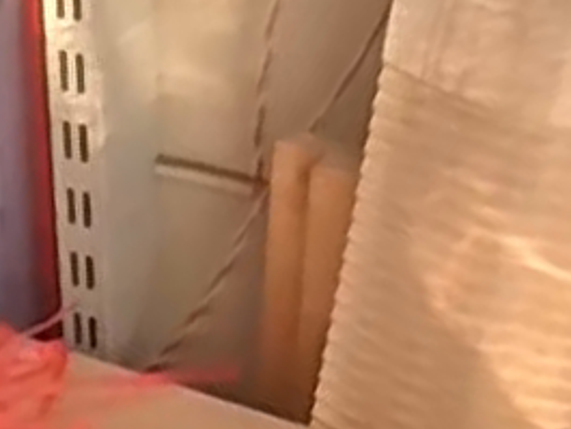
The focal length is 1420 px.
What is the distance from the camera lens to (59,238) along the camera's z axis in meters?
0.947

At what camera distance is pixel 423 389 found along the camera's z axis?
0.825 metres

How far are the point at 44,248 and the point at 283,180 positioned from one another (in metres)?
0.195

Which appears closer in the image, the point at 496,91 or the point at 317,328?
the point at 496,91

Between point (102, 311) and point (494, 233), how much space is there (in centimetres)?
32.1

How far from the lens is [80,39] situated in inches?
34.54

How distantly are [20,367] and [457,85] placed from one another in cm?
31.9

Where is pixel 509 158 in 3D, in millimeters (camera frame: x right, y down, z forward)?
(117, -29, 754)

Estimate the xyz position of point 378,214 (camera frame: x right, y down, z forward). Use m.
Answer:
(0.052, 0.000, 0.800)

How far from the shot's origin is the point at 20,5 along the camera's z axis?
89.1cm

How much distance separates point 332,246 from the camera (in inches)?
32.61

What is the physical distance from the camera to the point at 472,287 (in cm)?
78.2

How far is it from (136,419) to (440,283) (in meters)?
0.201

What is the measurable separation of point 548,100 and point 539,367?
15.0cm

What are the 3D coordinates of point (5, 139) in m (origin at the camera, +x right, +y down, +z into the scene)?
(-0.188, -0.051, 0.946)

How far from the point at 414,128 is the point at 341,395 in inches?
6.78

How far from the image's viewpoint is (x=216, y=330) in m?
0.930

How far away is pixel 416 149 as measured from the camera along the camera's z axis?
0.779m

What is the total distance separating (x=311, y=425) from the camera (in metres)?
0.852
